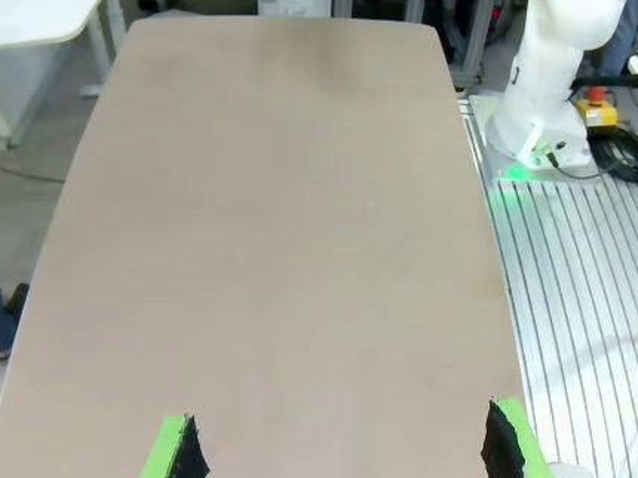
### How far from the camera would you say pixel (422, 129) is?
A) 82.6 cm
B) 53.8 cm
A

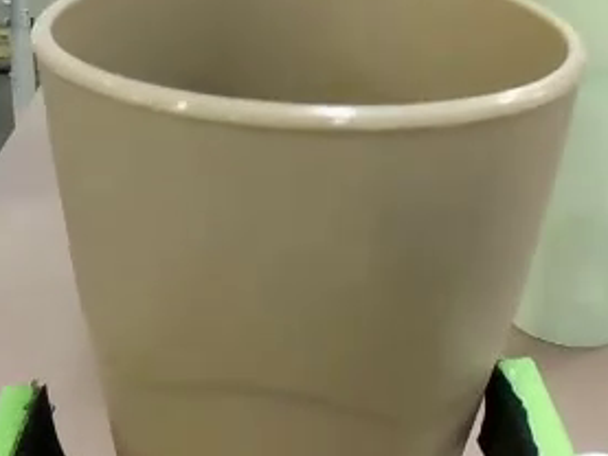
### How far from the camera would you say pixel (14, 283) is?
A) 8.0 cm
B) 32.2 cm
C) 16.0 cm
D) 4.0 cm
B

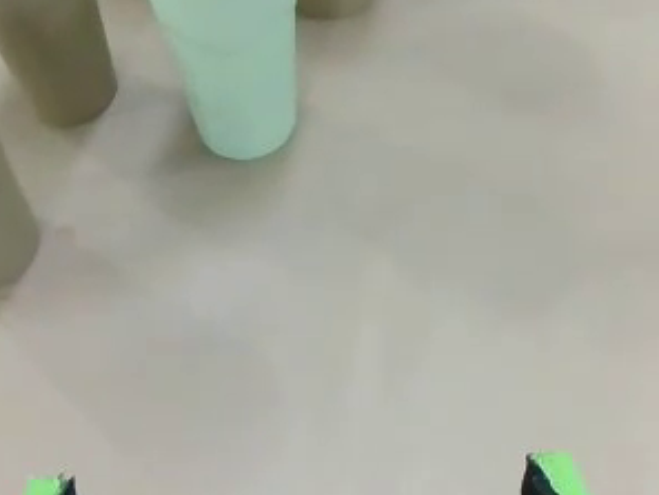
### How far from the camera would you say pixel (307, 52) is?
A) 57.3 cm
B) 90.6 cm
A

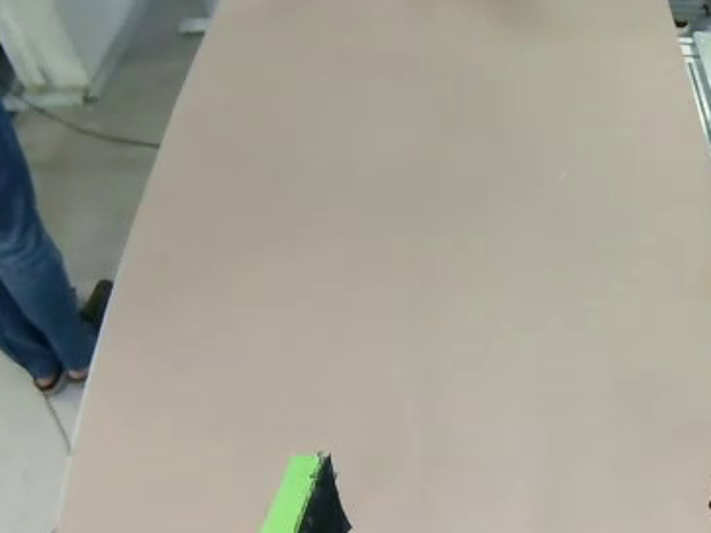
### How far from the camera would you say pixel (369, 306) is?
A) 43.5 cm
B) 92.8 cm
C) 135.5 cm
D) 63.5 cm
D

